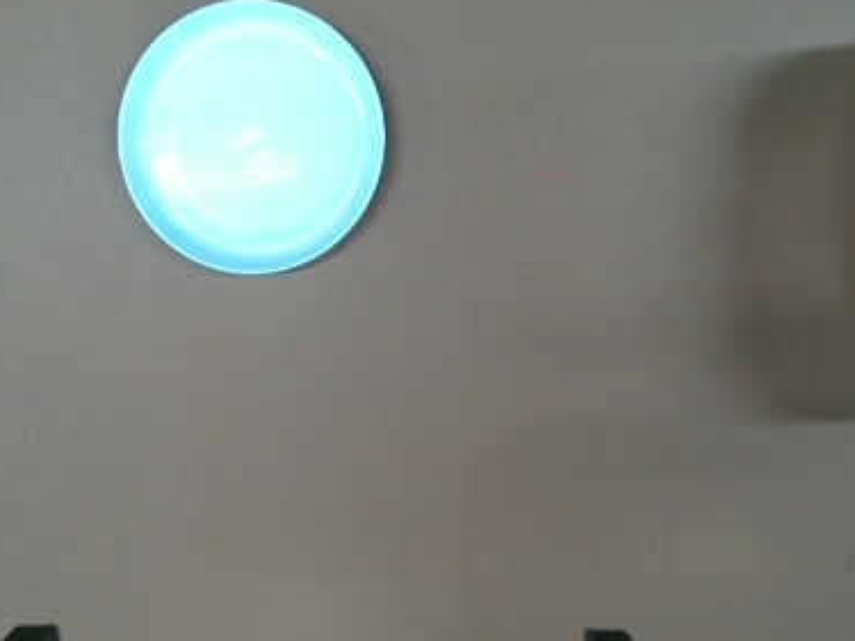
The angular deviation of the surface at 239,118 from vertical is 89 degrees.
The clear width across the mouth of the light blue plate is 16.9 cm.
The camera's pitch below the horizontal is 84 degrees.
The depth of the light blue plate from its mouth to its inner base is 1.2 cm.
